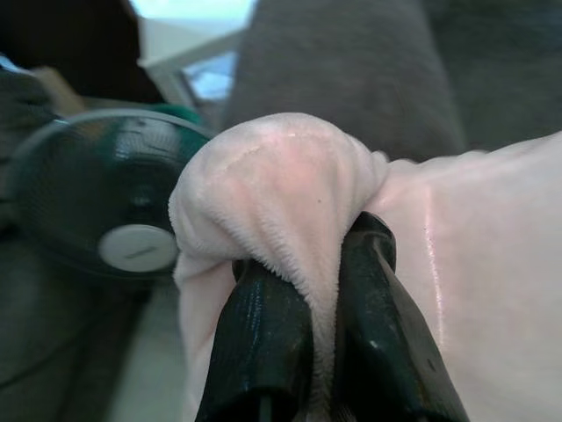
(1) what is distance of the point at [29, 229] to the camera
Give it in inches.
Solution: 19.0
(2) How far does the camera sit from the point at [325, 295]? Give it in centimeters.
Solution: 6.1
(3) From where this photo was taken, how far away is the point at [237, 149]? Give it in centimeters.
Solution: 7.1
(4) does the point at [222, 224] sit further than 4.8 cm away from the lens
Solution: yes
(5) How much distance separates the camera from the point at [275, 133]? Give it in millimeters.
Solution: 73
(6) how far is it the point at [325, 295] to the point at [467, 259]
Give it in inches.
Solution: 2.6
